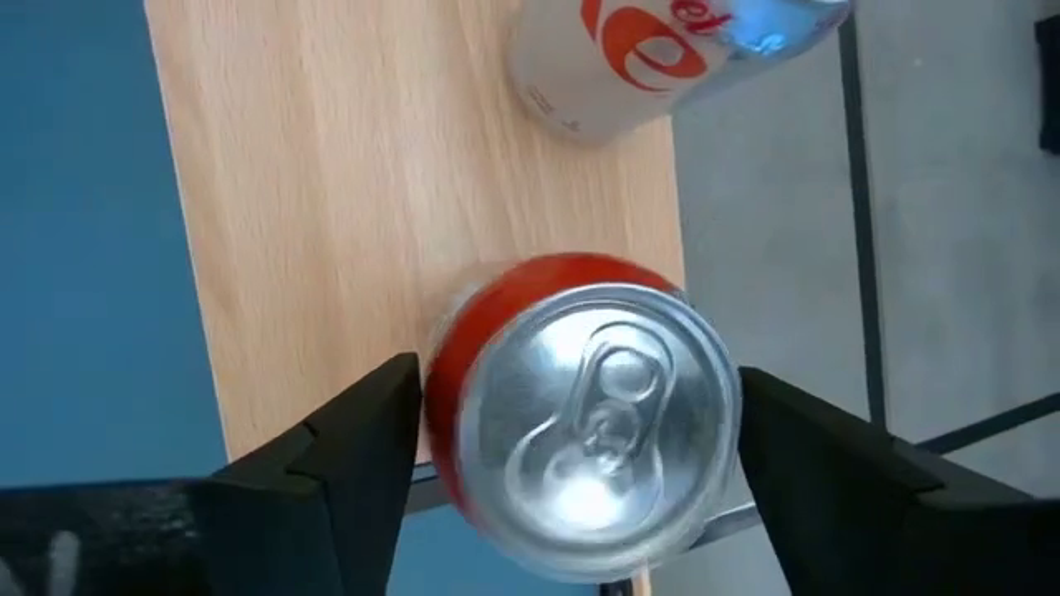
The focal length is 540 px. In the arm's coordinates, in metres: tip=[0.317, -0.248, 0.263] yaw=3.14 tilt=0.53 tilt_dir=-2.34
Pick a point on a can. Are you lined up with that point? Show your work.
Can: at (583, 383)
Spot straight below the gripper: (587, 393)
Error right in the image ≈ -0.011 m
Error up in the image ≈ 0.005 m
Image right, in the arm's axes = (cos(yaw), sin(yaw)) = (cos(3.14), sin(3.14)) = (-1.000, 0.002)
Image up, in the arm's axes = (-sin(yaw), cos(yaw)) = (-0.002, -1.000)
Move = error right × image right + error up × image up = -0.011 × (-1.000, 0.002) + 0.005 × (-0.002, -1.000) = (0.011, -0.005) m
Goal = tip + move = (0.317, -0.248) + (0.011, -0.005) = (0.328, -0.253) m
Length of the move = √(0.011² + (-0.005)²) = 0.012 m
Lined up (within 0.02 m)? 0.012 < 0.02, so yes
